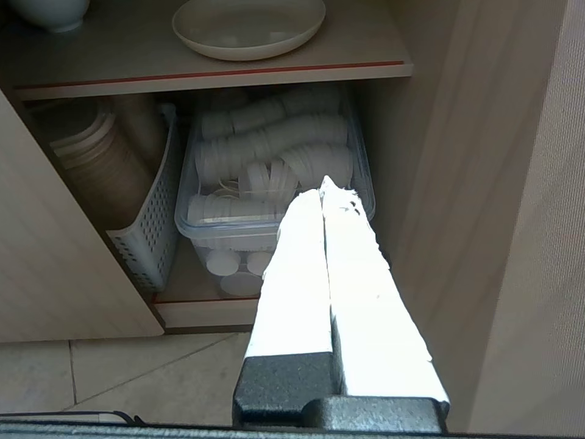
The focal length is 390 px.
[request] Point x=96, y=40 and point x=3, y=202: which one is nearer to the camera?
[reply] point x=3, y=202
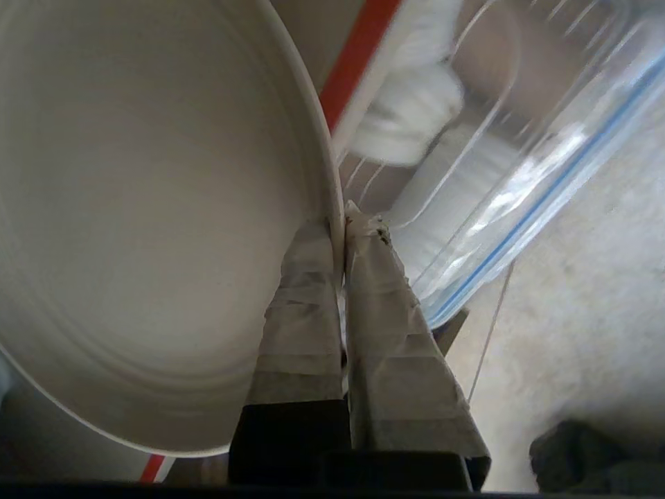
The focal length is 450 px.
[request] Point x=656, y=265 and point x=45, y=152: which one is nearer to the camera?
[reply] point x=45, y=152
